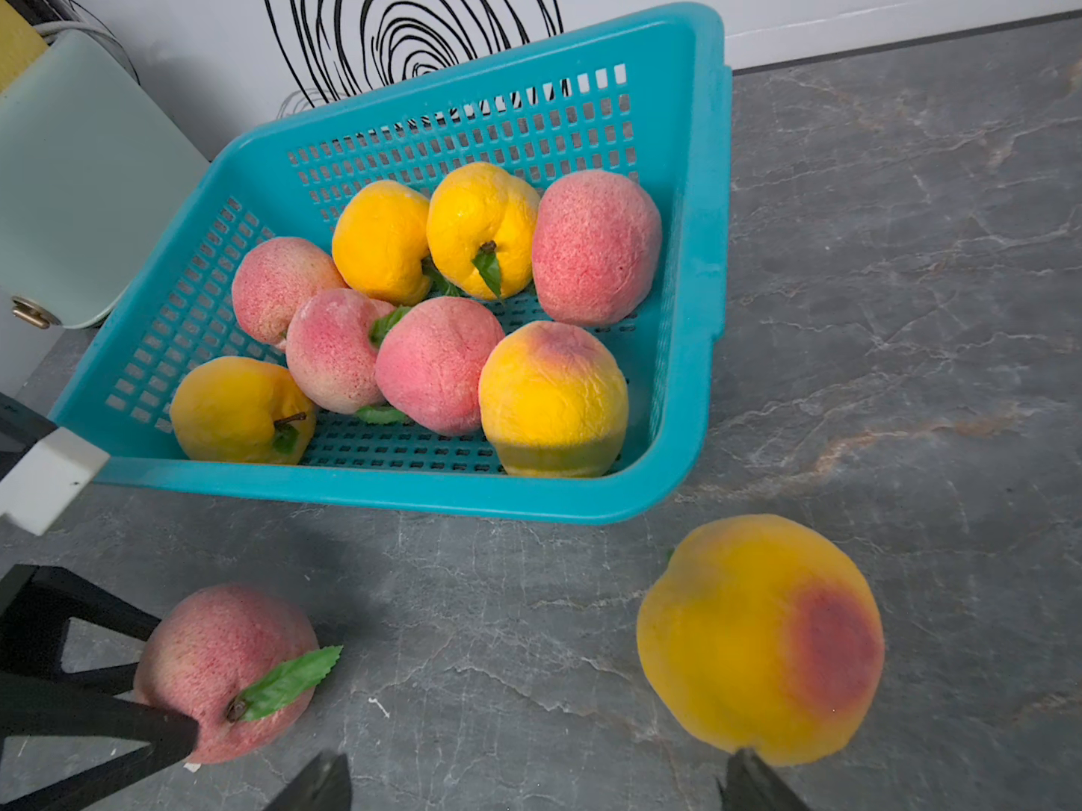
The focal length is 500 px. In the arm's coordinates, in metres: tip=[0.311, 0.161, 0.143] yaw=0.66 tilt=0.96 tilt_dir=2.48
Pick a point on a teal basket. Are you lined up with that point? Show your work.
Teal basket: pixel (378, 489)
Where the gripper would land if lowered straight down: (651, 713)
Error right in the image ~ -0.075 m
Error up in the image ~ 0.067 m
Image right, in the arm's axes = (cos(yaw), sin(yaw)) = (cos(0.66), sin(0.66)) = (0.790, 0.613)
Image up, in the arm's axes = (-sin(yaw), cos(yaw)) = (-0.613, 0.790)
Move = error right * image right + error up * image up = -0.075 * (0.790, 0.613) + 0.067 * (-0.613, 0.790) = (-0.100, 0.007) m
New position = tip + move = (0.311, 0.161) + (-0.100, 0.007) = (0.211, 0.168) m
Length of the move = sqrt((-0.100)**2 + 0.007**2) = 0.100 m
Lined up (within 0.02 m)? 0.100 >= 0.02, so no
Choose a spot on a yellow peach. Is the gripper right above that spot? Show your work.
Yellow peach: pixel (759, 635)
Where the gripper would land if lowered straight down: (651, 713)
Error right in the image ~ 0.045 m
Error up in the image ~ 0.020 m
Image right, in the arm's axes = (cos(yaw), sin(yaw)) = (cos(0.66), sin(0.66)) = (0.790, 0.613)
Image up, in the arm's axes = (-sin(yaw), cos(yaw)) = (-0.613, 0.790)
Move = error right * image right + error up * image up = 0.045 * (0.790, 0.613) + 0.020 * (-0.613, 0.790) = (0.023, 0.043) m
New position = tip + move = (0.311, 0.161) + (0.023, 0.043) = (0.334, 0.204) m
Length of the move = sqrt(0.023**2 + 0.043**2) = 0.049 m
Lined up (within 0.02 m)? 0.049 >= 0.02, so no
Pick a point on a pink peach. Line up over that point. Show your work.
Pink peach: pixel (223, 667)
Where the gripper would land if lowered straight down: (651, 713)
Error right in the image ~ -0.172 m
Error up in the image ~ 0.015 m
Image right, in the arm's axes = (cos(yaw), sin(yaw)) = (cos(0.66), sin(0.66)) = (0.790, 0.613)
Image up, in the arm's axes = (-sin(yaw), cos(yaw)) = (-0.613, 0.790)
Move = error right * image right + error up * image up = -0.172 * (0.790, 0.613) + 0.015 * (-0.613, 0.790) = (-0.145, -0.094) m
New position = tip + move = (0.311, 0.161) + (-0.145, -0.094) = (0.166, 0.067) m
Length of the move = sqrt((-0.145)**2 + (-0.094)**2) = 0.173 m
Already lined up (within 0.02 m)? 0.173 >= 0.02, so no
